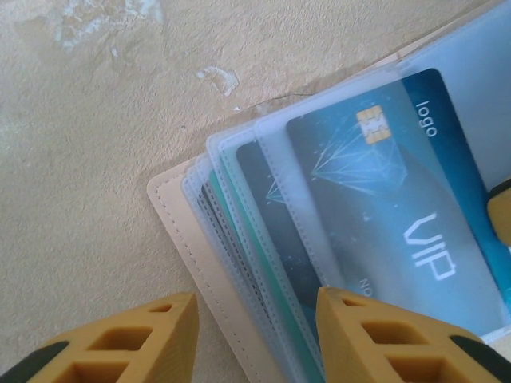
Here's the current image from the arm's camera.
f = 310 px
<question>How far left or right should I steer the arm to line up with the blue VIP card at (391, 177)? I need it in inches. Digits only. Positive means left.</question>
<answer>-1.7</answer>
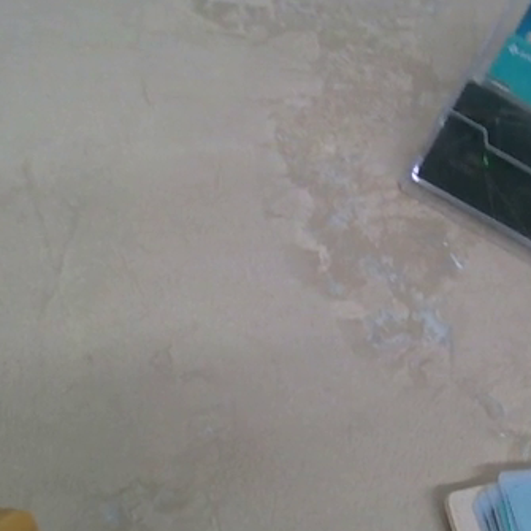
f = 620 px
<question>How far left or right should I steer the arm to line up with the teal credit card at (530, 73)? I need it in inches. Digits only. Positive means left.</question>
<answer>-3.9</answer>
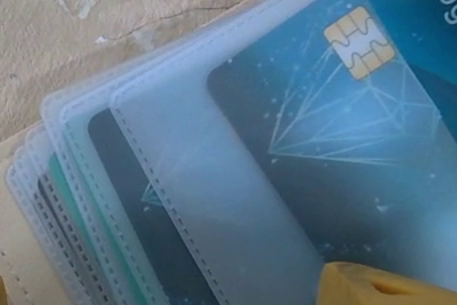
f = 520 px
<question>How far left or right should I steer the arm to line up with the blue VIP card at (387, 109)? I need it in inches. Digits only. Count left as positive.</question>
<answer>-1.6</answer>
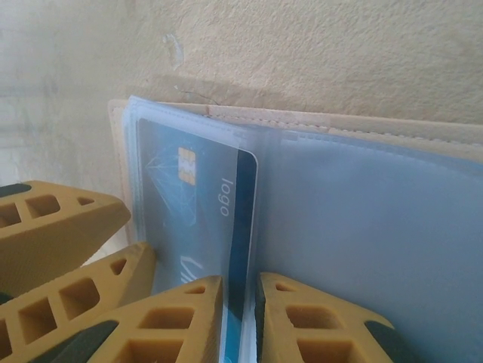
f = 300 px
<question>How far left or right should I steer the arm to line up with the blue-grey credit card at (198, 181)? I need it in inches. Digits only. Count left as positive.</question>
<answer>+0.6</answer>
